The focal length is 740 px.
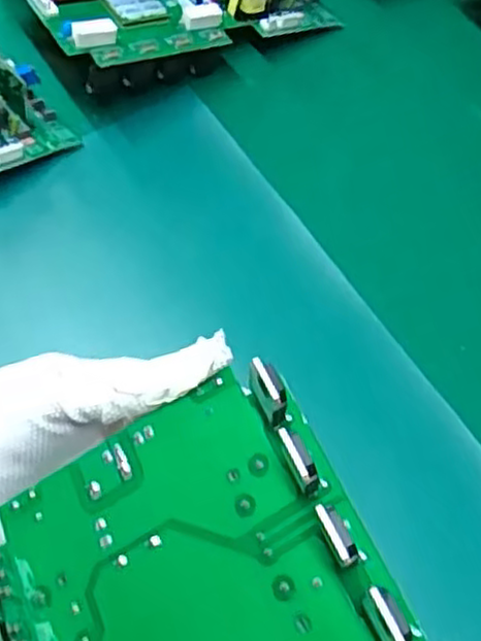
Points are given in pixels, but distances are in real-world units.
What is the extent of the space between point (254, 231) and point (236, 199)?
0.81 inches

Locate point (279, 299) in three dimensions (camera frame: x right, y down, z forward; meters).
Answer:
(0.020, -0.011, 0.377)

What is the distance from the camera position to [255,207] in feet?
1.27

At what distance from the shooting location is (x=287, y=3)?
1.450ft

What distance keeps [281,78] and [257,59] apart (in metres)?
0.02

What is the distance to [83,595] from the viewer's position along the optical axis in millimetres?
237

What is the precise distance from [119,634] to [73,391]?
73 millimetres

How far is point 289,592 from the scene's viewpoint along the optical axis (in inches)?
8.57

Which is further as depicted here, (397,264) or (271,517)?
(397,264)

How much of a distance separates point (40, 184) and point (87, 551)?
0.21m

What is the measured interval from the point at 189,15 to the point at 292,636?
327 millimetres

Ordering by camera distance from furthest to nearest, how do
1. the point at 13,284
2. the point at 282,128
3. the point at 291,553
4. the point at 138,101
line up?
the point at 282,128
the point at 138,101
the point at 13,284
the point at 291,553

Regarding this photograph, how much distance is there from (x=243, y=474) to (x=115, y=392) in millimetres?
49

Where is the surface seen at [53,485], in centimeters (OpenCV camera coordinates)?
(-6.1, 5.3, 25.0)

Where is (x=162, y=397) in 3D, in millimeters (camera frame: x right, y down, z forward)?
(-25, 24, 244)

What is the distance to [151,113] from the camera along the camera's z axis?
1.374 ft

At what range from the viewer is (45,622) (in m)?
0.24

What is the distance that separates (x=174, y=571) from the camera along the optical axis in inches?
9.09

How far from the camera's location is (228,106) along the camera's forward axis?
1.492ft

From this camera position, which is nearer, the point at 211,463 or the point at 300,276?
the point at 211,463

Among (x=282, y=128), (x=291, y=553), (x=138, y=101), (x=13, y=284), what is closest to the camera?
(x=291, y=553)

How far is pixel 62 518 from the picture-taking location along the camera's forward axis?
9.69 inches

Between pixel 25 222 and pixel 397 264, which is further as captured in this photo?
pixel 397 264
